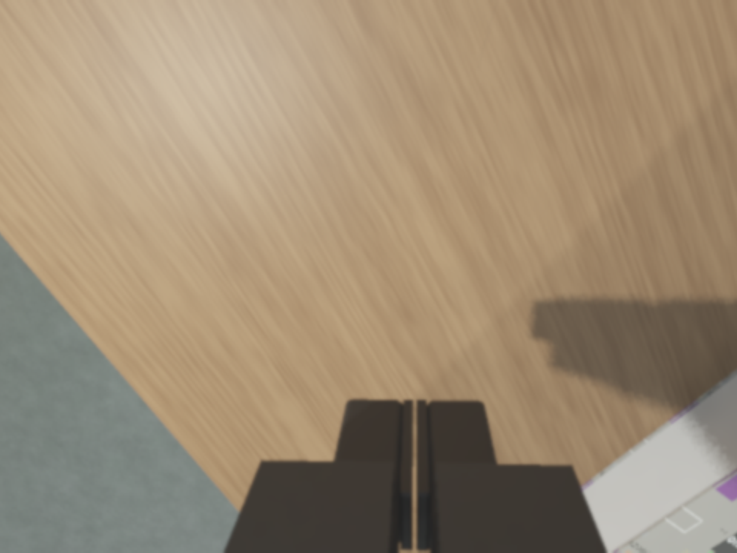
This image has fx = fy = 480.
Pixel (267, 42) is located 128 millimetres from the end effector's fingertips.
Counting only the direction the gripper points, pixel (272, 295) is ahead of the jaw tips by 86 millimetres.
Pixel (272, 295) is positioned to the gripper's left.
